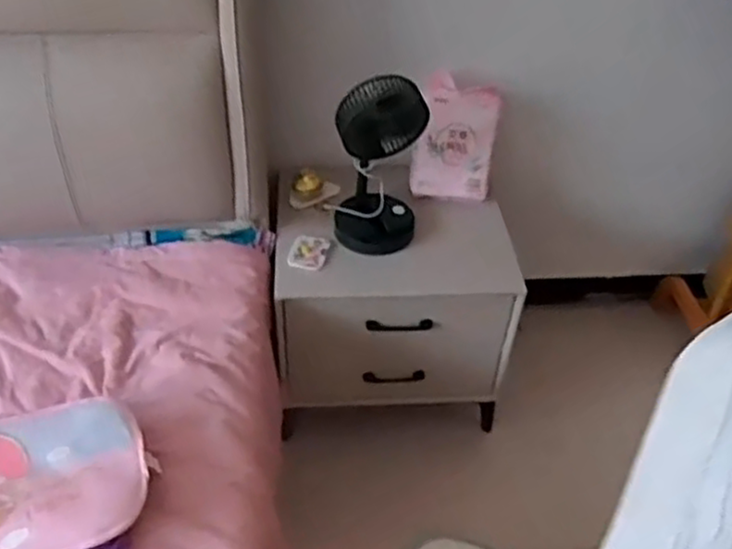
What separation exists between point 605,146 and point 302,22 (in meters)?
0.902

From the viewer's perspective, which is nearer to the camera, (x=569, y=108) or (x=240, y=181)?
(x=240, y=181)

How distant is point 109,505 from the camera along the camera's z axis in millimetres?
933

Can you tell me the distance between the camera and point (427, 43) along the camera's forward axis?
206.2 cm

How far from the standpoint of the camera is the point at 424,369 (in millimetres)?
1459

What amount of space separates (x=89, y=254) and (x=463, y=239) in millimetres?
714

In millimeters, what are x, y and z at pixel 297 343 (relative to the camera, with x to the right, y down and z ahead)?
(-130, 132, 1364)

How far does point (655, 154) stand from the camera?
1942 millimetres

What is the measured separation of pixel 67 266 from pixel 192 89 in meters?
0.395

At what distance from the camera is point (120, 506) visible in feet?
3.061

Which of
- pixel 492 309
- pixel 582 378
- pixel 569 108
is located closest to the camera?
pixel 492 309

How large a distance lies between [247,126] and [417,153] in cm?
38.7

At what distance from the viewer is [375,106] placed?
3.993ft

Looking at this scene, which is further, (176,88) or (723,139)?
(723,139)

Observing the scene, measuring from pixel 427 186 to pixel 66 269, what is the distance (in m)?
0.714

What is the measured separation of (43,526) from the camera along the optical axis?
909 mm

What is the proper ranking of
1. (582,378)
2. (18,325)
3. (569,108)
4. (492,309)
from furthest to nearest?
(569,108) > (582,378) > (492,309) > (18,325)

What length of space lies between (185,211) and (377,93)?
43.7cm

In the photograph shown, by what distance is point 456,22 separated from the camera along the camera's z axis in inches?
78.58

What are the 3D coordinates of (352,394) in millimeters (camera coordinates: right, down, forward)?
(-28, 244, 1458)

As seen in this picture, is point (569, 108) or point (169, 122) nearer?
point (169, 122)

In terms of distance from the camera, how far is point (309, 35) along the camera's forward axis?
178.9cm

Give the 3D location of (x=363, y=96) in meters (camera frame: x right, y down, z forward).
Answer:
(-0.005, -0.297, 1.205)
